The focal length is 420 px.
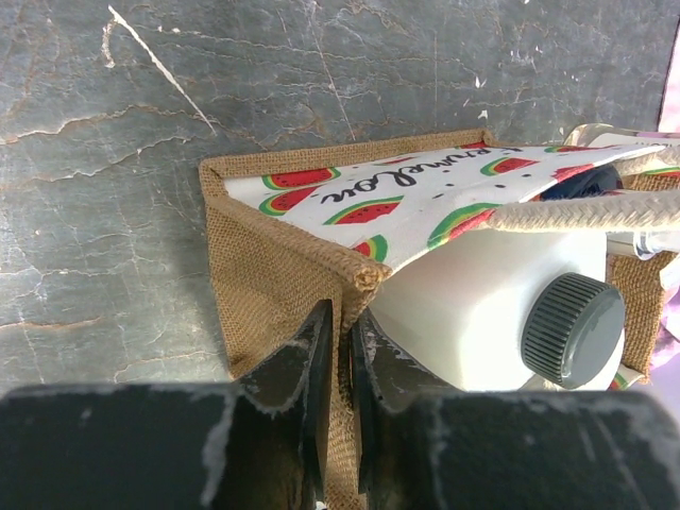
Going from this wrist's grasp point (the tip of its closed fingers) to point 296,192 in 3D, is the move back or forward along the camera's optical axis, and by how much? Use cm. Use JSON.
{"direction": "forward", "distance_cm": 6.2}

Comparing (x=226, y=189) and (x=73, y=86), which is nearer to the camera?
(x=73, y=86)

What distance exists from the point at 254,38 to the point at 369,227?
139mm

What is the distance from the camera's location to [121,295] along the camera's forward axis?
0.713 feet

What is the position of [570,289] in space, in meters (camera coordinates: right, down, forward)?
(0.065, 0.010, 0.121)

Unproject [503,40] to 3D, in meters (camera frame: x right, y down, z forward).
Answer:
(0.119, -0.162, 0.311)

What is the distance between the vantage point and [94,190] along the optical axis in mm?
197

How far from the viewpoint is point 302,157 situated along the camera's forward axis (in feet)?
0.813

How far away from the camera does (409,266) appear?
13.9 centimetres

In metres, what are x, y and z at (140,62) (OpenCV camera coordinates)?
(-0.096, -0.090, 0.192)

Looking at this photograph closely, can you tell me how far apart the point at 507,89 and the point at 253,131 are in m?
0.215

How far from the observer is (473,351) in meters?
0.123

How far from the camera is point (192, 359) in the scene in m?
0.250

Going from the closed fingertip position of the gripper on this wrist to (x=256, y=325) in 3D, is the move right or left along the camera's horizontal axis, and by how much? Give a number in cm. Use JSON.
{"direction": "left", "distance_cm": 4.6}

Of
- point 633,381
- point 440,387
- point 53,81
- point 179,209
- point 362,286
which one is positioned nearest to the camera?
point 440,387

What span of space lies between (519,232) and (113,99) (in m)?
0.186

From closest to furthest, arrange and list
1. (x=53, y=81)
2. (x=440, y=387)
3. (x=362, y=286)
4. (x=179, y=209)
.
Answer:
(x=440, y=387), (x=362, y=286), (x=53, y=81), (x=179, y=209)

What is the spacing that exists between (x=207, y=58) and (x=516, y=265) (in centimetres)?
17.9

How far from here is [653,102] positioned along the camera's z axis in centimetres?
46.1

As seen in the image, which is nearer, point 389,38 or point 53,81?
point 53,81

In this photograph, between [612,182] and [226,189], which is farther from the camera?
[226,189]

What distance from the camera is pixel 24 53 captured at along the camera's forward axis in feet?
0.559

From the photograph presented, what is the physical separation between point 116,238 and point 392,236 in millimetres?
152

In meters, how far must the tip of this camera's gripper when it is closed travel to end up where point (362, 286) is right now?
0.041

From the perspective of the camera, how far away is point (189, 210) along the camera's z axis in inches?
8.83

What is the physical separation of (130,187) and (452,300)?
0.168 meters

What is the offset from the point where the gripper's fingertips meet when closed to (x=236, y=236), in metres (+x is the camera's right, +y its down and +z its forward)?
(-0.052, -0.028, 0.056)
